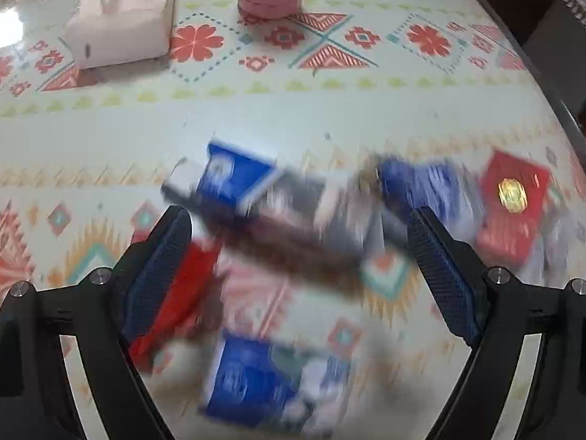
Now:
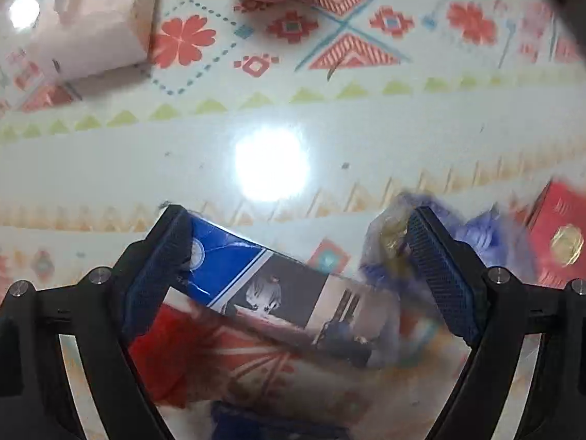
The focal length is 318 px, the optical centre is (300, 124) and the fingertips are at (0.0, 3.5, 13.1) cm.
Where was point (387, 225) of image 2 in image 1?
[362, 174]
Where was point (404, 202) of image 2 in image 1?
[375, 160]
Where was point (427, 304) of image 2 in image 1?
[398, 242]
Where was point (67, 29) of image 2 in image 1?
[107, 20]
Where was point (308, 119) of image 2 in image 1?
[298, 102]
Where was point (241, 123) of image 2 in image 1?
[246, 104]
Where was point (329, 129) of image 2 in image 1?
[314, 110]
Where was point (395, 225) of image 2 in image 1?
[368, 174]
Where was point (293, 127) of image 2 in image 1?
[286, 107]
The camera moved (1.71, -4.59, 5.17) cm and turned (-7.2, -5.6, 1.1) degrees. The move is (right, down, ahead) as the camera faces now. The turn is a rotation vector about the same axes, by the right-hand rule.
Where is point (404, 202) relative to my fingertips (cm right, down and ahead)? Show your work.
Same point in image 1: (375, 160)
Lens distortion: small
With the camera's turn undone = (375, 160) rotated by (7.2, 5.6, -1.1) degrees = (408, 119)
Shift in y = 119 − 202 = -83 px
Pixels from centre = 119 − 124 = -5 px
Depth = (focal length × move down − pixels from centre × move ahead) ÷ shift = (318 × (-4.59) − (-5) × 5.17) ÷ (-83) = (-1459.62 − (-25.85)) ÷ (-83) = -1433.77 ÷ (-83) = 17.3 cm
Right of the camera ≈ 6.0 cm
Down from the camera ≈ 4.5 cm
Offset = (right, down, depth) − fingertips = (6.0, 4.5, 17.3) − (0.0, 3.5, 13.1) = (6.0, 1.0, 4.2) cm
Between the fingers? no
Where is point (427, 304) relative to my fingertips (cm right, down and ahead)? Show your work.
Same point in image 1: (398, 242)
Lens distortion: too large to triangulate
Depth by eye ≈ 14.7 cm
Right of the camera ≈ 7.1 cm
Down from the camera ≈ 10.1 cm
Offset = (right, down, depth) − fingertips = (7.1, 10.1, 14.7) − (0.0, 3.5, 13.1) = (7.1, 6.6, 1.6) cm
Between the fingers? no
